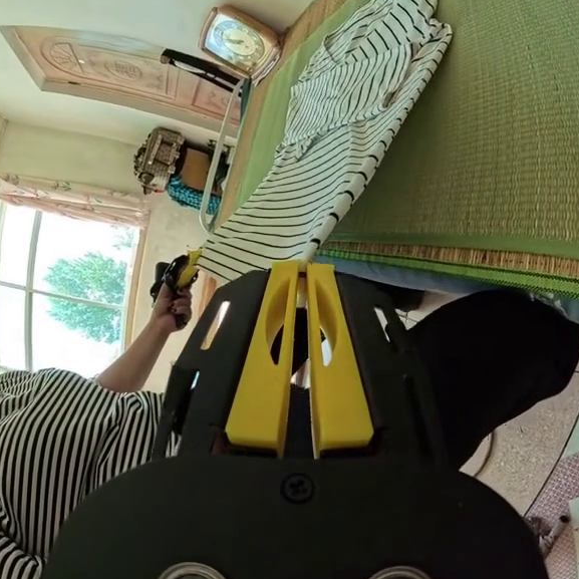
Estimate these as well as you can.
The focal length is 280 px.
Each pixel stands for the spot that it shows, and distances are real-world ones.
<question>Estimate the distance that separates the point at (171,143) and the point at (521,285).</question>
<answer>277 cm</answer>
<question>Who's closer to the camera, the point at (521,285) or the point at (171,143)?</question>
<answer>the point at (521,285)</answer>
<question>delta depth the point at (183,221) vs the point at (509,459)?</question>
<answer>267 cm</answer>
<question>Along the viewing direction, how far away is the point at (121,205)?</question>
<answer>277 cm</answer>
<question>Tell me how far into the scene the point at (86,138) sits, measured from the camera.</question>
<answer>243 cm</answer>
